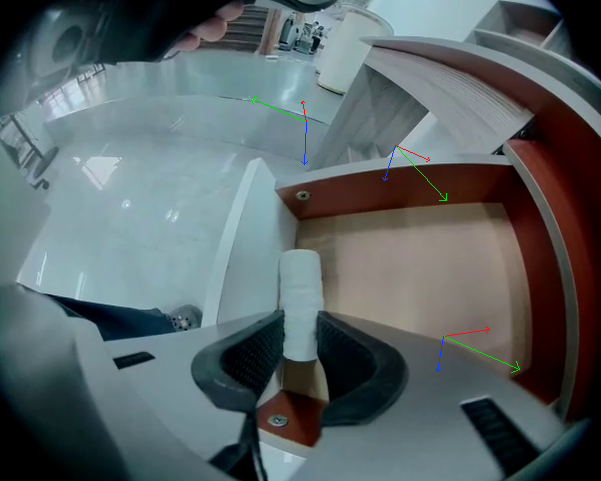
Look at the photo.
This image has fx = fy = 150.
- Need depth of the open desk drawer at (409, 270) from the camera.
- 11.3 centimeters
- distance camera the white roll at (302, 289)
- 11.1 centimeters
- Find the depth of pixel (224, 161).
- 71.3 centimeters
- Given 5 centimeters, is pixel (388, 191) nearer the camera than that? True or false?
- false
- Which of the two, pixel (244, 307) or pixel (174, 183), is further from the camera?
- pixel (174, 183)
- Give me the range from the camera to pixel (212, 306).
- 9.0 centimeters
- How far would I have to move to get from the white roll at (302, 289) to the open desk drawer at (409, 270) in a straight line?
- 9.3 centimeters
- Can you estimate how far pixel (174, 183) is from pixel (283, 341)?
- 84.4 centimeters
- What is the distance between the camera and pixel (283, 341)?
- 10.6 centimeters
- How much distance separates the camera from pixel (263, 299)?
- 11.2 centimeters
